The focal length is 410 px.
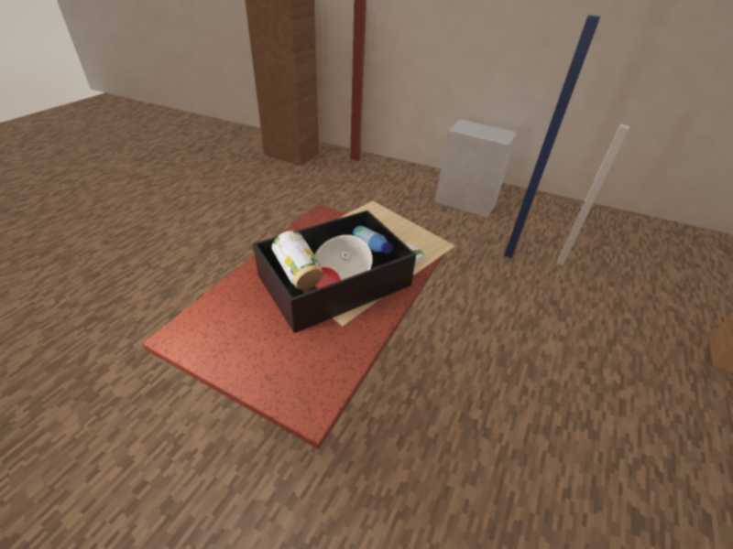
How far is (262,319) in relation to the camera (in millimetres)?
1083

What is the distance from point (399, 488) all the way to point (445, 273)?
1.349 m

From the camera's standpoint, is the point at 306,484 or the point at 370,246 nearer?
the point at 370,246

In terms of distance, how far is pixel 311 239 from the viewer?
1231 mm

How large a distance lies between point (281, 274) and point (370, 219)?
0.327m

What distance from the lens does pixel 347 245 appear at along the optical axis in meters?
1.207

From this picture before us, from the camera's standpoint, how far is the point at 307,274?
1020 millimetres

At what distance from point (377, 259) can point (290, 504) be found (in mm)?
986

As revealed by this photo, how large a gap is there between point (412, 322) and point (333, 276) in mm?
1174

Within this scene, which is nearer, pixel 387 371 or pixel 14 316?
pixel 387 371

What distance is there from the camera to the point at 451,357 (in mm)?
2066

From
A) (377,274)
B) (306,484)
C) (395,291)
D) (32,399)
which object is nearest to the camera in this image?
(377,274)

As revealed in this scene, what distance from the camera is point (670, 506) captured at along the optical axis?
5.167 ft

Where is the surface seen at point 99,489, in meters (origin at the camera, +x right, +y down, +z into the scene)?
(-1.001, 0.805, 1.521)

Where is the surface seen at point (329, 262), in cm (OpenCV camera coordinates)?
(-11.1, -3.7, 121.3)

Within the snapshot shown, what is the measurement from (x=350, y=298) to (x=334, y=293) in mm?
64

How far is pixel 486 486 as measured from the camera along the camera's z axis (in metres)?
1.598

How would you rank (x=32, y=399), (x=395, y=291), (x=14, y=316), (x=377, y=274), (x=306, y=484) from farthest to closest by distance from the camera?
(x=14, y=316)
(x=32, y=399)
(x=306, y=484)
(x=395, y=291)
(x=377, y=274)

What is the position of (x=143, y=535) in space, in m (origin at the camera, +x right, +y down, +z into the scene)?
(-0.778, 0.913, 1.415)

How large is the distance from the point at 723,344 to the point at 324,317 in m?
2.206

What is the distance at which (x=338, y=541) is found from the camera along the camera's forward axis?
56.38 inches

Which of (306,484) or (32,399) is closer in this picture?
(306,484)

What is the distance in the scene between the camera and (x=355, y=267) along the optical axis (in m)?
1.190
